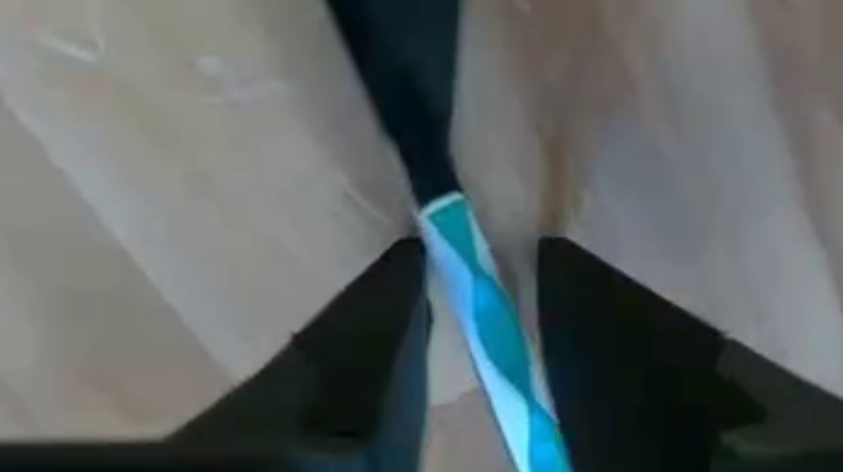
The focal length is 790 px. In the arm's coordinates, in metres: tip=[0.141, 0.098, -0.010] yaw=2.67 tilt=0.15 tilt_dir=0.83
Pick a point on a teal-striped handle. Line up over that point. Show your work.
Teal-striped handle: at (454, 238)
Going straight down, the gripper lands at: (494, 276)
Error right in the picture ~ -0.005 m
Error up in the picture ~ 0.006 m
Picture right, in the arm's axes = (cos(yaw), sin(yaw)) = (cos(2.67), sin(2.67)) = (-0.891, 0.454)
Picture up, in the arm's axes = (-sin(yaw), cos(yaw)) = (-0.454, -0.891)
Move = error right * picture right + error up * picture up = -0.005 * (-0.891, 0.454) + 0.006 * (-0.454, -0.891) = (0.002, -0.008) m
Target = tip + move = (0.141, 0.098) + (0.002, -0.008) = (0.143, 0.090) m
Distance to move = sqrt(0.002**2 + (-0.008)**2) = 0.008 m
Lined up before the move (within 0.02 m)? 0.008 < 0.02, so yes
